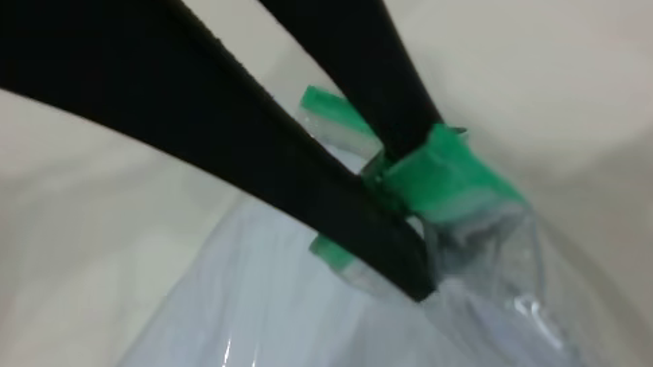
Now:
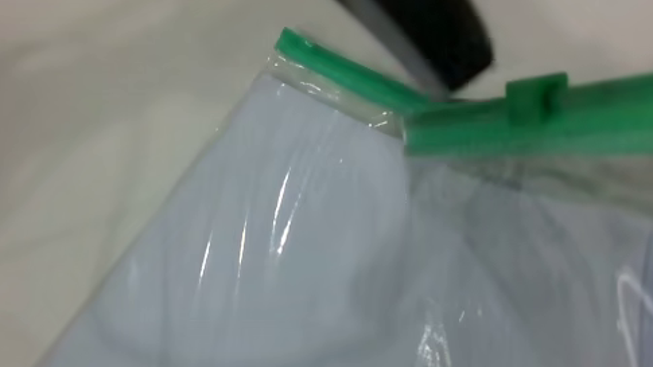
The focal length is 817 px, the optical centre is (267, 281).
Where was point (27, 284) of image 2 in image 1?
out of view
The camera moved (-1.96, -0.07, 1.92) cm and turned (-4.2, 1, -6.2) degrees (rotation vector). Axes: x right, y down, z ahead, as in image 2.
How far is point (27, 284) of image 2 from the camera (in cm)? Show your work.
In image 1: out of view, so can't triangulate
Estimated depth ≈ 37.6 cm
